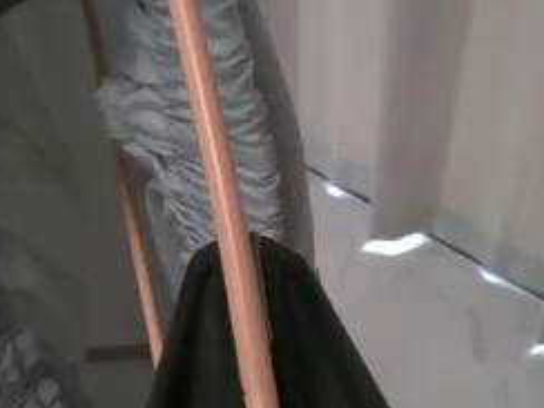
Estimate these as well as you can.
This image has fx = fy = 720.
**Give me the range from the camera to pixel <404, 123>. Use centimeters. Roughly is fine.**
149 cm

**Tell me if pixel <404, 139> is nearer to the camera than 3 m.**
yep

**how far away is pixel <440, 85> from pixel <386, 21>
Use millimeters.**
172 mm

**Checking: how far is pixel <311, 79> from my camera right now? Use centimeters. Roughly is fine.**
172 cm

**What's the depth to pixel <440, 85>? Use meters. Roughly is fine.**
1.45 m

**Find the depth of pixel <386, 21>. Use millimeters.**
1371 mm

